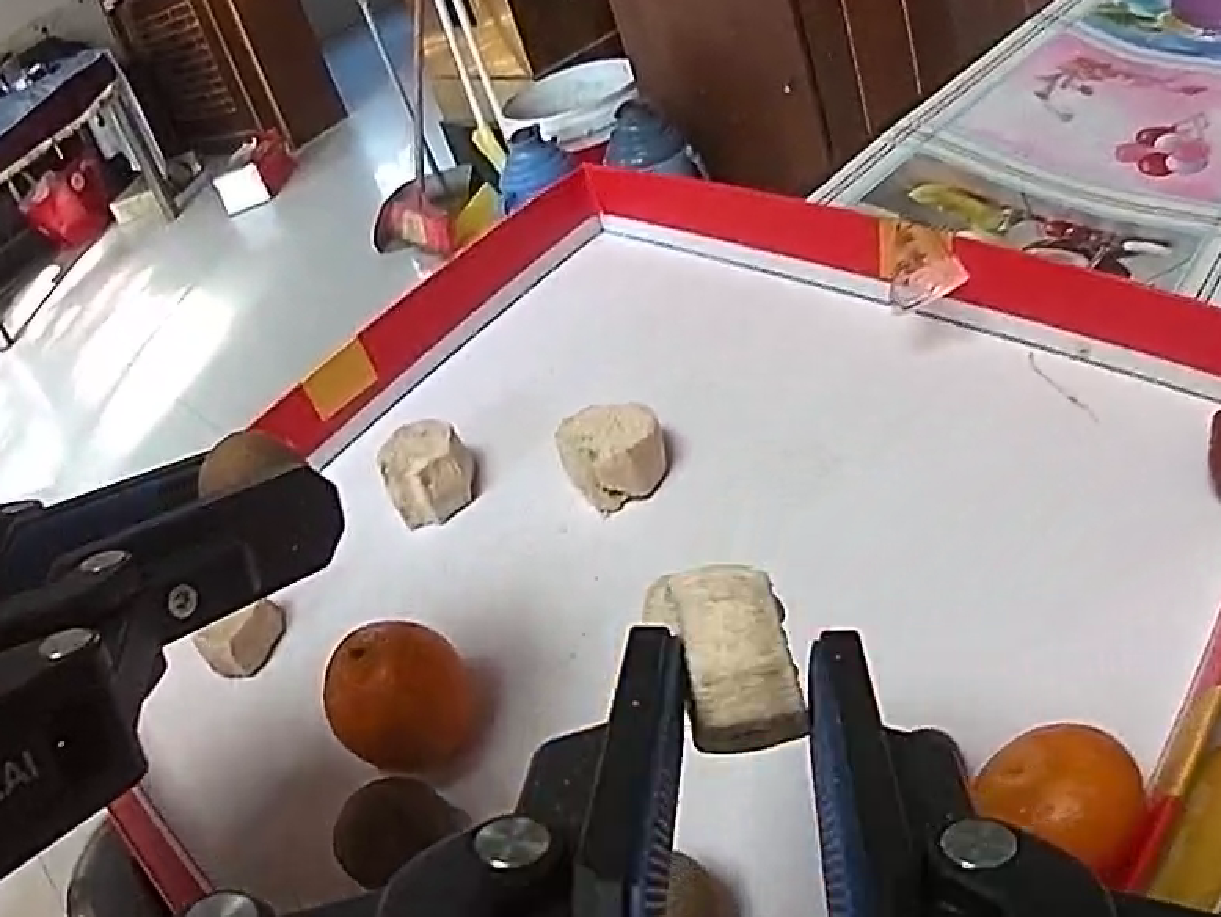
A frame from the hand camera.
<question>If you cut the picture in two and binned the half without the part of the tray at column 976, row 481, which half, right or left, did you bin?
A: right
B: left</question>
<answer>B</answer>
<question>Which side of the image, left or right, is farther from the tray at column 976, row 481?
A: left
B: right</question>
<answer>A</answer>
